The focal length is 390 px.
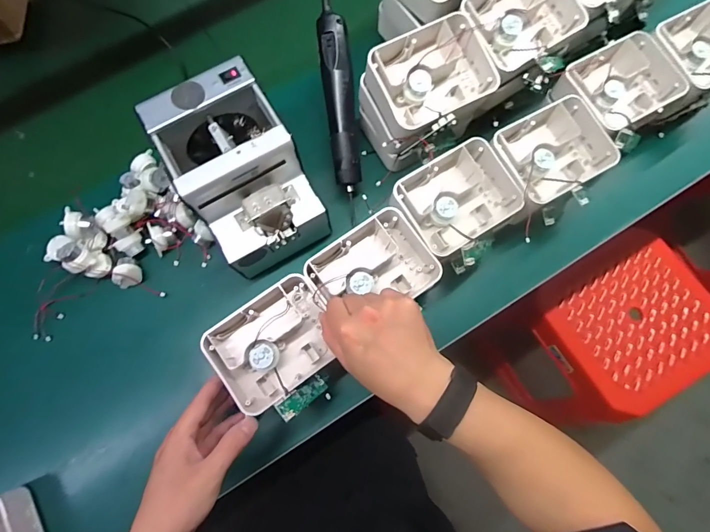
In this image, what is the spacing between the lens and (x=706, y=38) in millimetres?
480

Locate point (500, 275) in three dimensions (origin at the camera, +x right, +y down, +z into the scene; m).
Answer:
(0.186, 0.012, 0.497)

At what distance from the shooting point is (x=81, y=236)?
0.482 m

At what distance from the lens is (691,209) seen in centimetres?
121.2

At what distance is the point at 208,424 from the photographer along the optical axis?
41.4 cm

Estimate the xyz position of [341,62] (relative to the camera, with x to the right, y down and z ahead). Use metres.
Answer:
(-0.016, -0.246, 0.469)

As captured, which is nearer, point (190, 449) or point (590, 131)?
point (190, 449)

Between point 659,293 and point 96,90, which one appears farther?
point 659,293

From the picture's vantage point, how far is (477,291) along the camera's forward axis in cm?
49.0

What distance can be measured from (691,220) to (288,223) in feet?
4.499

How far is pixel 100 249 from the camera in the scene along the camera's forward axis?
0.492 meters

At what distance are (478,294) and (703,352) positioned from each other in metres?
0.516

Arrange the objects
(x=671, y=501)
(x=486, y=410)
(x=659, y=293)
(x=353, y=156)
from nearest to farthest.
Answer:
(x=486, y=410) → (x=353, y=156) → (x=659, y=293) → (x=671, y=501)

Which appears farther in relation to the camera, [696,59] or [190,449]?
[696,59]

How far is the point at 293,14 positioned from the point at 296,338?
512 mm

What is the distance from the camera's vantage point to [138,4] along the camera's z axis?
737mm

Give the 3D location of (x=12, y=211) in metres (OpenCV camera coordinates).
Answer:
(-0.520, -0.082, 0.591)

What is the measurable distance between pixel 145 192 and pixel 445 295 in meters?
0.403

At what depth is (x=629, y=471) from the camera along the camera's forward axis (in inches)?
46.01

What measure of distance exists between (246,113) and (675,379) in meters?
0.812

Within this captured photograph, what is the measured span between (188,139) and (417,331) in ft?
1.057

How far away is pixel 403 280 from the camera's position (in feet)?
1.468

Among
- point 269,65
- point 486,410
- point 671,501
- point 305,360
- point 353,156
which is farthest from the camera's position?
point 671,501
